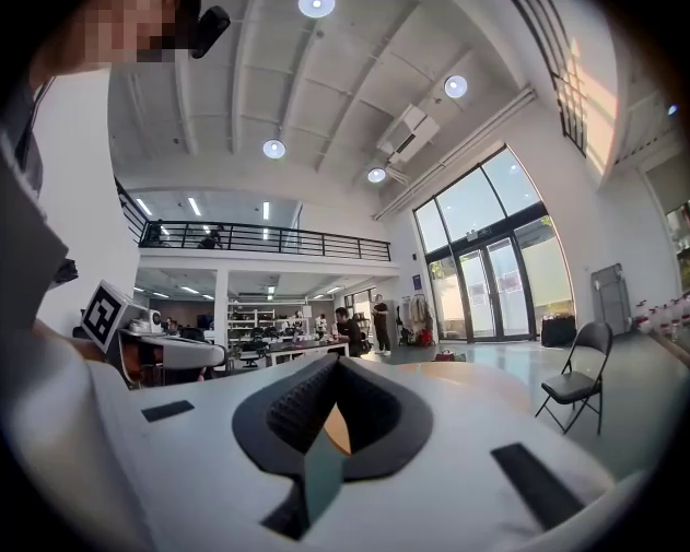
**Give the depth of the point at (292,129) relative to the camera. Roughly is fine. Reply in plain English.**
Looks like 3.3 metres.

**Quick one: the point at (211,203) or the point at (447,136), which is farther out from the camera? Reply in plain English.**
The more distant is the point at (211,203).

**What's nearer the camera in this picture, the point at (366,195) or the point at (252,266)? Reply in plain English.**
I'd say the point at (252,266).

**The point at (437,223): less than 10 metres from camera? Write 1 for yes and 0 for no.**
1

**depth from camera for the point at (340,196)
Roughly is fine. Reply in plain English.**
The depth is 5.1 metres.

**Estimate how far the point at (292,129) lies from the point at (252,266) in the physical scene. Roughly is fine. Reply in plain English.**
3.6 metres

**What is the true 3D distance from the point at (340,196) to the point at (447,136)? Roughly is fine. Reply in plain English.**
The distance is about 3.6 metres.

**Next, the distance between the point at (366,195) and the point at (437,223). Roughly is fine. Reply in plain English.**
About 2.7 metres apart.

